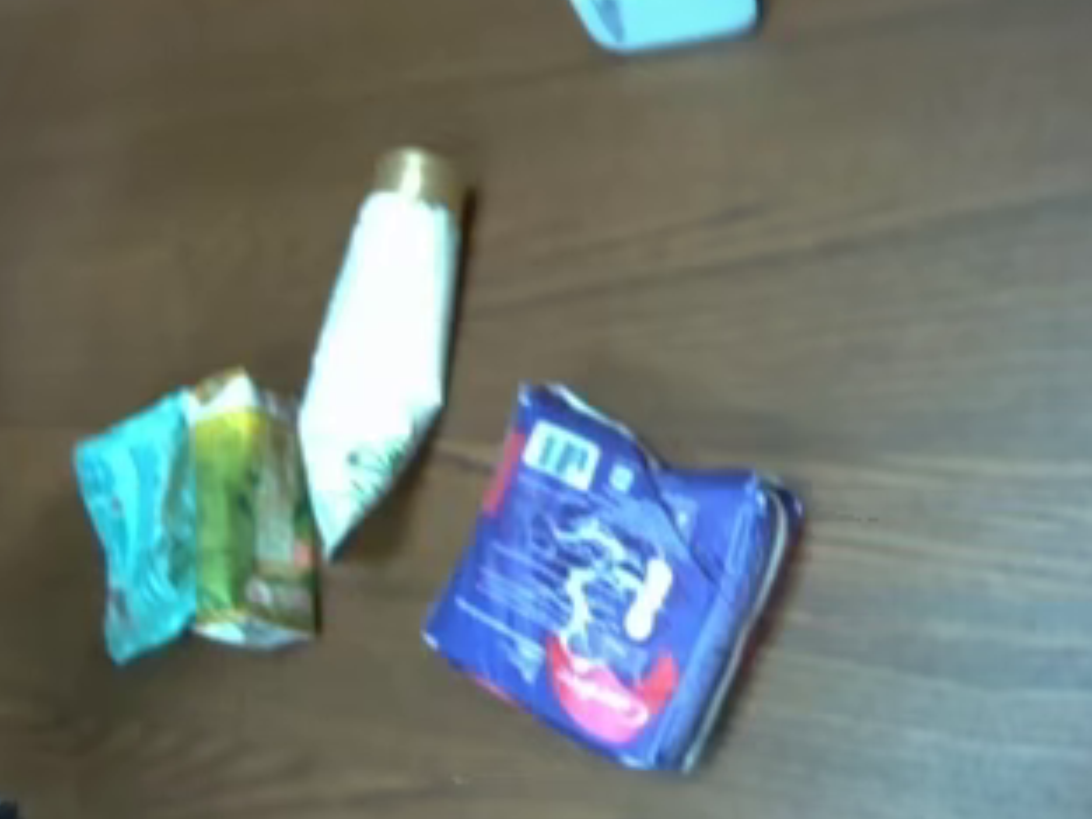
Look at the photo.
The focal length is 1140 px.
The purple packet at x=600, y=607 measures 123 millimetres across.
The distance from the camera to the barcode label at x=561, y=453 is 478 millimetres.
